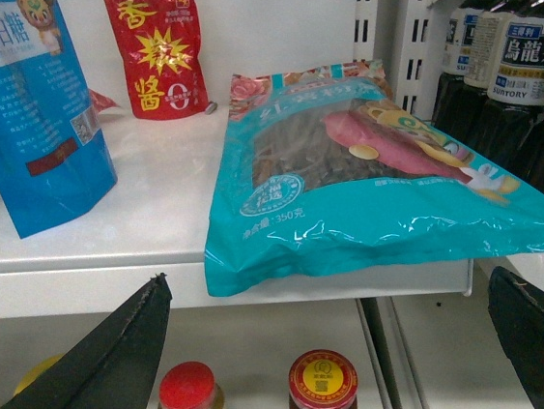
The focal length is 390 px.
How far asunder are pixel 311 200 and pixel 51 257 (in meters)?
0.165

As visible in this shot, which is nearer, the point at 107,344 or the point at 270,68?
the point at 107,344

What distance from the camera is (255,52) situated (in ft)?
1.654

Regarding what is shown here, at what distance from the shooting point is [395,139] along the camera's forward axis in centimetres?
27.9

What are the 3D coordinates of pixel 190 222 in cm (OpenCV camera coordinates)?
(-5.6, 1.3, 27.5)

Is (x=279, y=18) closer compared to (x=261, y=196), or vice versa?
(x=261, y=196)

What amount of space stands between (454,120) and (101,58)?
444 mm

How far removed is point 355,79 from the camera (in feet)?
1.408

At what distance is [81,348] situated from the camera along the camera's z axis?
0.074m

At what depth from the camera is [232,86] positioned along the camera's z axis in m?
0.510

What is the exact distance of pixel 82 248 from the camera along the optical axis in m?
0.254

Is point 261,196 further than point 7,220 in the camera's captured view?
No

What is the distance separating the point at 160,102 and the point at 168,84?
0.076 ft

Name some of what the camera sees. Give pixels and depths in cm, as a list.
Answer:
- blue pouch (32,109): 24.8 cm
- white shelf (147,207): 29.7 cm
- teal snack bag (381,207): 21.5 cm
- red spouted pouch (157,52): 45.7 cm

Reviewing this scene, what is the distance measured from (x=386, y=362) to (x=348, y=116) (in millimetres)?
371

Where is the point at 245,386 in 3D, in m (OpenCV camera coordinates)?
(-0.033, 0.233, 0.495)

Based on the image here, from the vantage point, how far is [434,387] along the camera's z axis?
472 millimetres

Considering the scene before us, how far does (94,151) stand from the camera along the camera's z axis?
0.306 m
